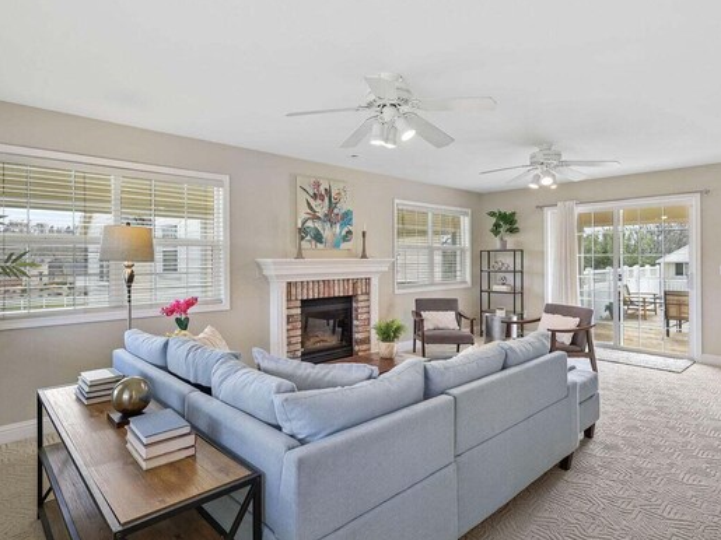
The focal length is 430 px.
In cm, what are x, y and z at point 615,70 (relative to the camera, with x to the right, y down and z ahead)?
(162, -127, 269)

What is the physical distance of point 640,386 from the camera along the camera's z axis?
4.59 metres

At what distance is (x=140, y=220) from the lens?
3.91 metres

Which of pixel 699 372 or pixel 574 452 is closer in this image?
pixel 574 452

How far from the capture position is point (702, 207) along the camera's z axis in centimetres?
548

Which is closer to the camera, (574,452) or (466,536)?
(466,536)

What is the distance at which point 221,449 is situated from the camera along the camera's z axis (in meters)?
1.65

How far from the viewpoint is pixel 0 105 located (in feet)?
10.3

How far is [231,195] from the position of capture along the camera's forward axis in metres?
4.46

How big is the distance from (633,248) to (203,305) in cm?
579

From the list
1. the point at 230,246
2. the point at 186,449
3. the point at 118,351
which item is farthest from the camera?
the point at 230,246

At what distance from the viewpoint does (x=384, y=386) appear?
73.2 inches

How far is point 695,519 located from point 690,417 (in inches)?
69.4

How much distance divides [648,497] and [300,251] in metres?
3.70

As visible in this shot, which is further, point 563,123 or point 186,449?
point 563,123

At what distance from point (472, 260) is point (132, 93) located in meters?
6.00

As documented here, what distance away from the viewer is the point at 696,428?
3.52m

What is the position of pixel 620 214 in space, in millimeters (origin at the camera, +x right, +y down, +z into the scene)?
(3759, -803, 6180)

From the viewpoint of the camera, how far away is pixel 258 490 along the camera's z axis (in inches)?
56.9

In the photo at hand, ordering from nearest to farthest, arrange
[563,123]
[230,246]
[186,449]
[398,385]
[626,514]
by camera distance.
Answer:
[186,449] < [398,385] < [626,514] < [563,123] < [230,246]

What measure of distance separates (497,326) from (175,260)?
190 inches

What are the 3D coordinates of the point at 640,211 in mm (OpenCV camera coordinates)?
(3926, -820, 6006)

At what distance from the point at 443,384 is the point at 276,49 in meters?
2.04
